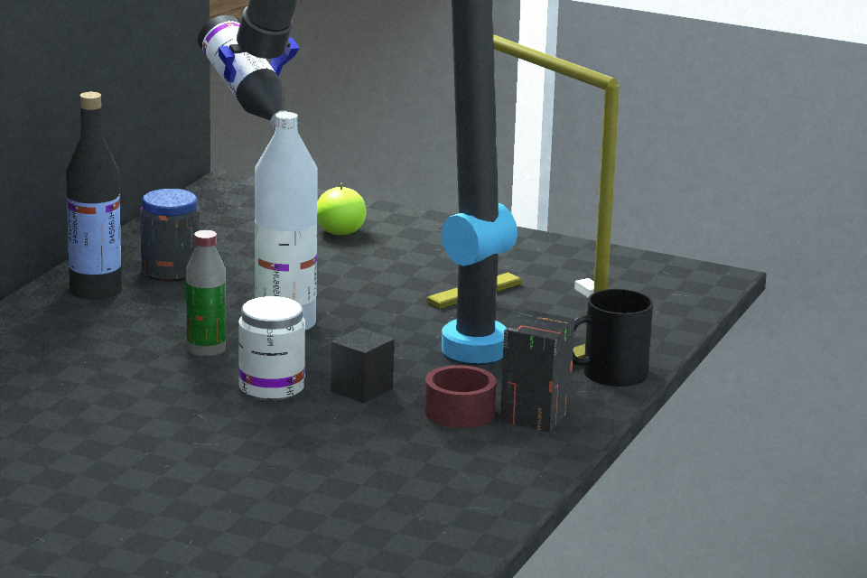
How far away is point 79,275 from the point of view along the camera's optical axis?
356.9cm

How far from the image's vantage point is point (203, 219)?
12.775 ft

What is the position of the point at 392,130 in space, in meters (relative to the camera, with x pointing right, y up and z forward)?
(-0.115, 0.443, 6.857)

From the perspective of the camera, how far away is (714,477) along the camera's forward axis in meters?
4.934

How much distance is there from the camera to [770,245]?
241.23 inches

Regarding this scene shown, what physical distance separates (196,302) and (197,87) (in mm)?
742

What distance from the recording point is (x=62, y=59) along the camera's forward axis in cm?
362.9

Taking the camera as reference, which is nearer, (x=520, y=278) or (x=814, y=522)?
(x=520, y=278)

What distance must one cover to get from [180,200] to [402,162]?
300.7 cm

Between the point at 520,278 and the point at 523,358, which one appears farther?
the point at 520,278

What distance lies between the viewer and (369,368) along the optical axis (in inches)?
128.71

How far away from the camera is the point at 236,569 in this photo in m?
2.854

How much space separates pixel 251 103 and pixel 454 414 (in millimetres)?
647

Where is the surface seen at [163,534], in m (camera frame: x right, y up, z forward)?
(-0.322, -0.293, 2.927)

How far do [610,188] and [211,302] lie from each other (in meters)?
0.570

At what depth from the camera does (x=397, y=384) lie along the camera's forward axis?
3339 millimetres

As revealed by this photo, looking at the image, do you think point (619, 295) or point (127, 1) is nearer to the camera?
point (619, 295)
